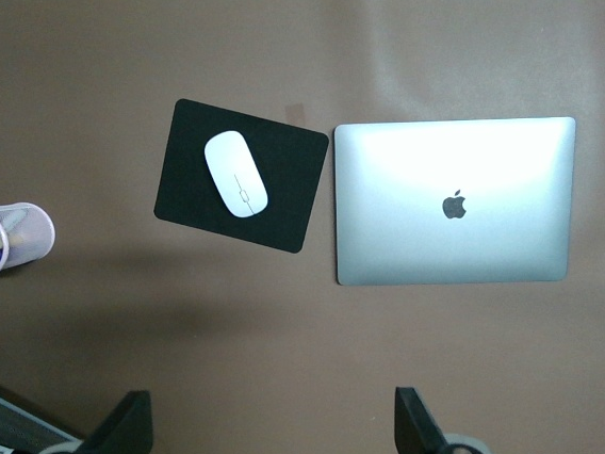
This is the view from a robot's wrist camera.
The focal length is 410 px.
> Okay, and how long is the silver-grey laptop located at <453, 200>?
0.302 metres
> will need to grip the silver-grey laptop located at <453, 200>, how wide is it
0.209 metres
